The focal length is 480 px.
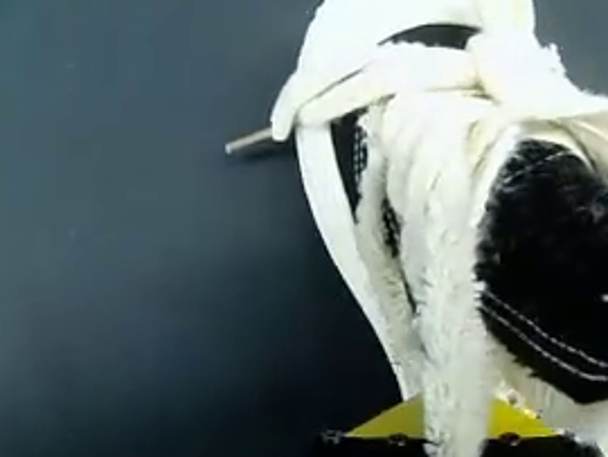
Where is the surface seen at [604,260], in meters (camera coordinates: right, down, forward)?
(0.055, 0.006, 0.076)

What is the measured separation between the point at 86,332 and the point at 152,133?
92 mm

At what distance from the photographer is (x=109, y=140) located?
210 mm

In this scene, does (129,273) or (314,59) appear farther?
(129,273)

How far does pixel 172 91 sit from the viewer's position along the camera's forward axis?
0.687 feet

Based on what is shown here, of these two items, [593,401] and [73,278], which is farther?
[73,278]

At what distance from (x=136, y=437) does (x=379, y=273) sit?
0.431 feet

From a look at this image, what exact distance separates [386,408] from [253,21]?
178mm

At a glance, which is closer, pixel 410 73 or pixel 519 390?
pixel 519 390

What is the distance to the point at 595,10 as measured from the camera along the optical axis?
189mm

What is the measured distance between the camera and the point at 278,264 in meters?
0.19

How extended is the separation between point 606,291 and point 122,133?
8.02 inches

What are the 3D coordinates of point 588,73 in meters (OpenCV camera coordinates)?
(0.128, -0.074, 0.184)

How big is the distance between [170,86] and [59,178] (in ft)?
0.23

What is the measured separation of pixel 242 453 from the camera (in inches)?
7.04

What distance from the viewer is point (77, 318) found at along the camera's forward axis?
19.8 cm

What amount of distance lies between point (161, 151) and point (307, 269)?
0.08 metres

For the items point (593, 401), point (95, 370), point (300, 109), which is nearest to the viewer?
point (593, 401)

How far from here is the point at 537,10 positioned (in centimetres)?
19.3

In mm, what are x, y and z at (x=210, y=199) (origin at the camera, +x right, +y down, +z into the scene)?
(-40, -12, 198)

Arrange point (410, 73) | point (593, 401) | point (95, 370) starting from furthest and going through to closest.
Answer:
point (95, 370) → point (410, 73) → point (593, 401)

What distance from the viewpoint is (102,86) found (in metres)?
0.22

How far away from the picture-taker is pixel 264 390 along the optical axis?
0.18m
